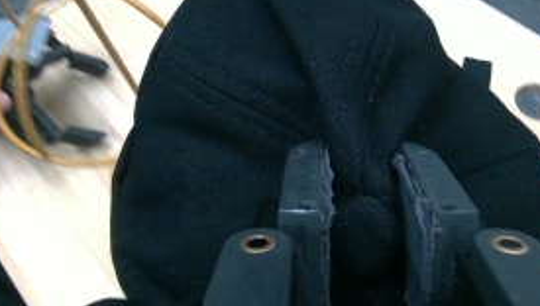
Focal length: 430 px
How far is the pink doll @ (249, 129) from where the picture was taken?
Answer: I can't tell, because I don't see any pink doll.
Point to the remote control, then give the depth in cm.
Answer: I don't see the remote control anywhere in the frame.
Give the pixel coordinates of an unmarked black cap.
Answer: (301, 99)
